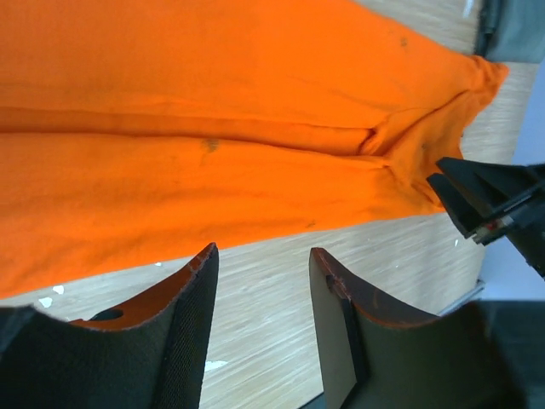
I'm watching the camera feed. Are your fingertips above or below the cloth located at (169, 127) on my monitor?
Below.
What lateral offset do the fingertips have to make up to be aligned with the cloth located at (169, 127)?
Left by 0.067 m.
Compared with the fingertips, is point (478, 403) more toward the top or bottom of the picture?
Bottom.
